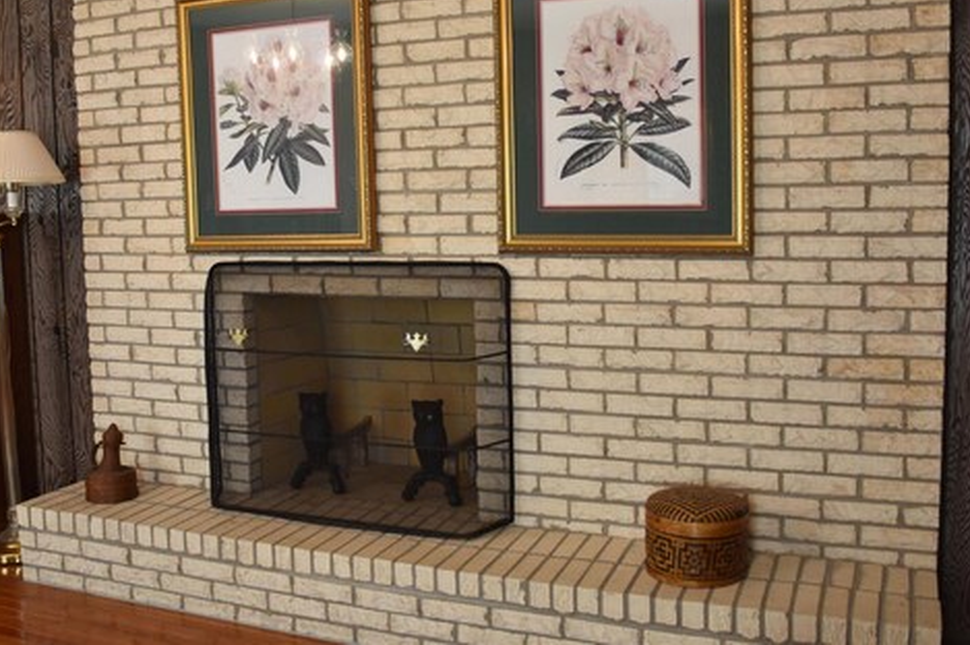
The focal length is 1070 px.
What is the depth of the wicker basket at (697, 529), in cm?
293.4
